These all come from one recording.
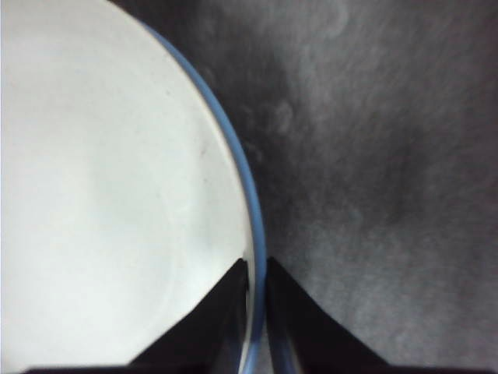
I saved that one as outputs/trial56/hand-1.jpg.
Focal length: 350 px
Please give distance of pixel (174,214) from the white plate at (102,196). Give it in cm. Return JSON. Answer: {"answer_cm": 3.9}
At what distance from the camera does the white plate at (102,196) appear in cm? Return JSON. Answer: {"answer_cm": 16.8}
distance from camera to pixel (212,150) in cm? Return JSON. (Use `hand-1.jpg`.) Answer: {"answer_cm": 14.4}
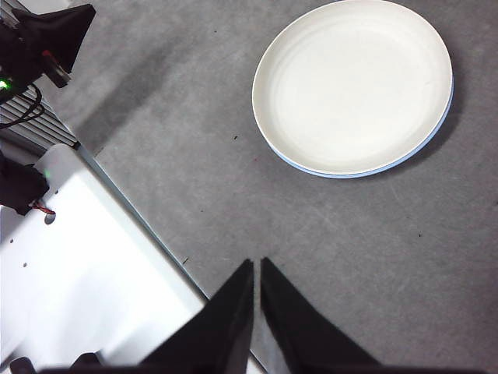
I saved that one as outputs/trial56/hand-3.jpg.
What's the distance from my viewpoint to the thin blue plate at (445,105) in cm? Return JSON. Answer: {"answer_cm": 33.0}
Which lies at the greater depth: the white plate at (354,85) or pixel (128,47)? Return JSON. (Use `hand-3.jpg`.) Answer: {"answer": "pixel (128,47)"}
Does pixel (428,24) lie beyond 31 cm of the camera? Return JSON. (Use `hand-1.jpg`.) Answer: {"answer": false}
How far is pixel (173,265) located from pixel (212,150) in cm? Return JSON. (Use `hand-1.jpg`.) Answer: {"answer_cm": 5.5}
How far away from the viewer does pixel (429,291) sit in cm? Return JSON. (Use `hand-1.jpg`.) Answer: {"answer_cm": 13.8}
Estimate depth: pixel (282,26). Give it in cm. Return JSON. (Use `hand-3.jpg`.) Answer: {"answer_cm": 46.8}
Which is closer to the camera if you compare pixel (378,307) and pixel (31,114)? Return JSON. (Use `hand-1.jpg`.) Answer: {"answer": "pixel (378,307)"}
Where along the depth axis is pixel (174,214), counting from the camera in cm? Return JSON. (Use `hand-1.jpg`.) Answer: {"answer_cm": 15.6}
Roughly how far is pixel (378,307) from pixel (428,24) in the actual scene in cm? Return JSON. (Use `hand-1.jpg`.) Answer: {"answer_cm": 11.3}
